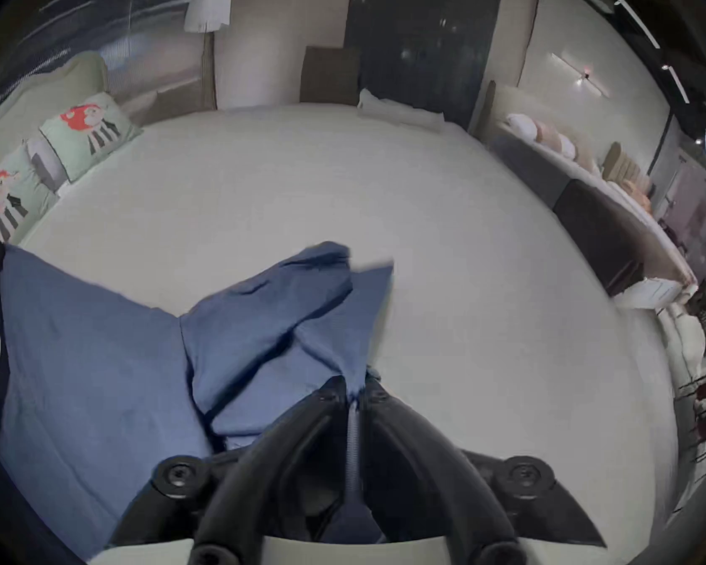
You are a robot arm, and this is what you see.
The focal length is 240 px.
From the camera's viewpoint, is pixel [482, 90] closer in than pixel [462, 284]? True or false?
False.
Determine whether pixel [543, 406] is positioned farther from the camera than pixel [550, 195]. True or false?
False.
Of pixel [531, 278] and pixel [371, 110], which sits deeper in the scene? Reply in plain English.
Seen from the camera, of pixel [531, 278] and pixel [371, 110] the further one is pixel [371, 110].
